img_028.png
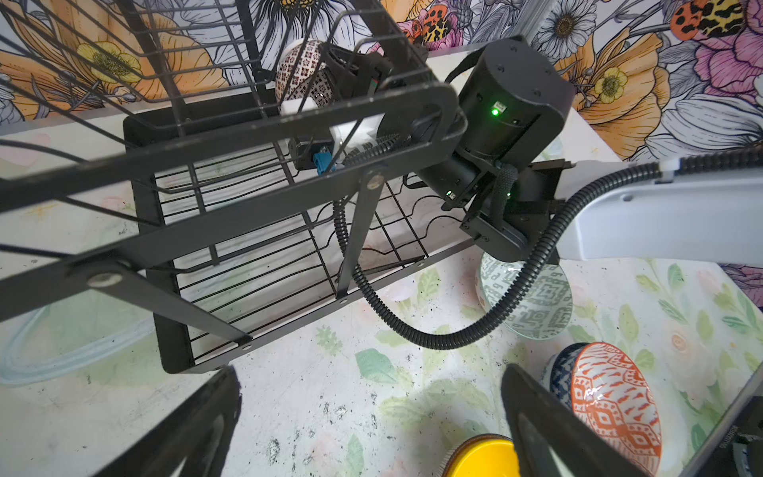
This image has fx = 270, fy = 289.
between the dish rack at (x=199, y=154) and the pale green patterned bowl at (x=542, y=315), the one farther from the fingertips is the pale green patterned bowl.
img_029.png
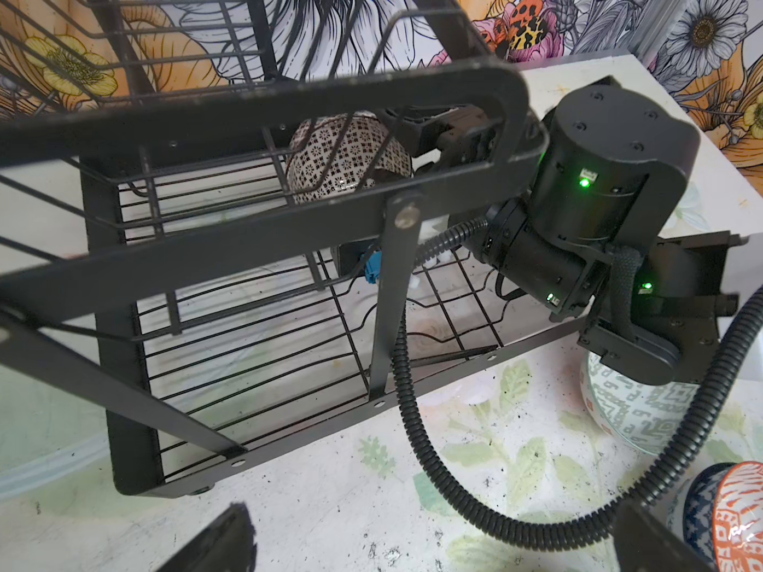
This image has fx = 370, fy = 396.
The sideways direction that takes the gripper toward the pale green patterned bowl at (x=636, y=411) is right.
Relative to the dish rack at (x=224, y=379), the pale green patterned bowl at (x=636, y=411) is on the right in the image.
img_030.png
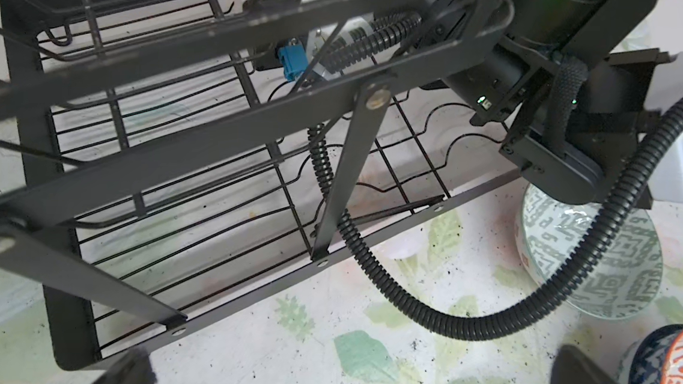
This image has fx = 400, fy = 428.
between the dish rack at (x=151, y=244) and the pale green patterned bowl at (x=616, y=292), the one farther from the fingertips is the pale green patterned bowl.
